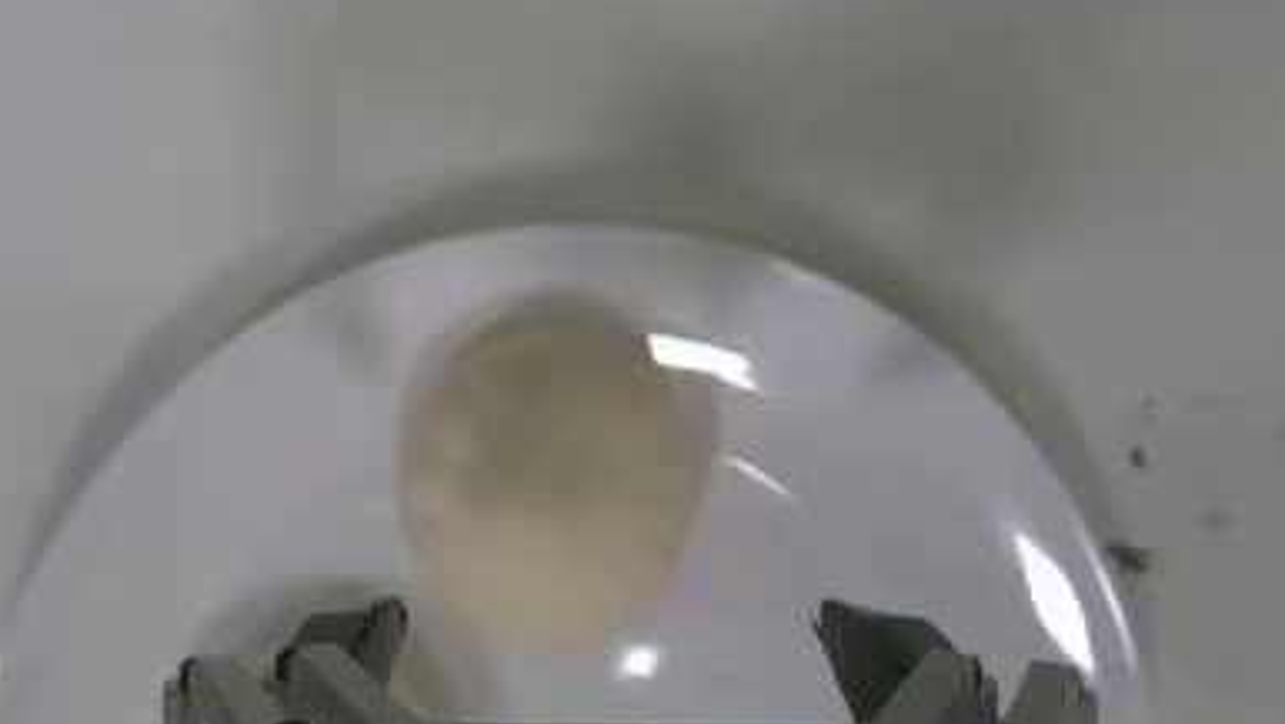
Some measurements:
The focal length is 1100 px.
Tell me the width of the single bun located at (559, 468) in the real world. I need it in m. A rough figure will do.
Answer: 0.09m.
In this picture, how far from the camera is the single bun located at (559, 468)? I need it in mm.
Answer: 302mm.
